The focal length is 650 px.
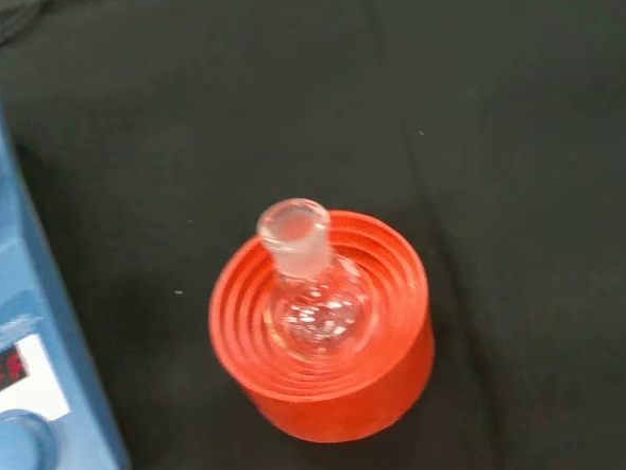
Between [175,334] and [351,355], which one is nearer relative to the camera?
[351,355]

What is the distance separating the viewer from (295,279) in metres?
0.255

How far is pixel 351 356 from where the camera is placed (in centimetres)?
27.8

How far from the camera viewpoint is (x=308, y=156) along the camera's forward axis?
0.388 meters

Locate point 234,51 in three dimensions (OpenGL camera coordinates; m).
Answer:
(-0.054, 0.127, -0.451)

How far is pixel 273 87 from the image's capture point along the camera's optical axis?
42.5 cm

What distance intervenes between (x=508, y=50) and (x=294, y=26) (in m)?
0.146

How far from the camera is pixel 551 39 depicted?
0.405 meters

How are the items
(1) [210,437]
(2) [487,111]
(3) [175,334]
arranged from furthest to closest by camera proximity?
(2) [487,111]
(3) [175,334]
(1) [210,437]

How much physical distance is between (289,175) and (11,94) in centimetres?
22.6

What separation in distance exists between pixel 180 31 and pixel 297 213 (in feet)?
0.922

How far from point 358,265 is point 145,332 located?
129 millimetres

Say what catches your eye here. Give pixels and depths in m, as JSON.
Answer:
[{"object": "round-bottom flask", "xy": [310, 300], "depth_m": 0.265}]

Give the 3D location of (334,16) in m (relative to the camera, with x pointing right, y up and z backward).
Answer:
(0.015, 0.152, -0.453)

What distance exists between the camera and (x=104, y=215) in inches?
15.37

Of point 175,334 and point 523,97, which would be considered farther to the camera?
point 523,97

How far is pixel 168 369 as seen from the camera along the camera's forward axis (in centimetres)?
32.7

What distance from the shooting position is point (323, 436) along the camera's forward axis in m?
0.283
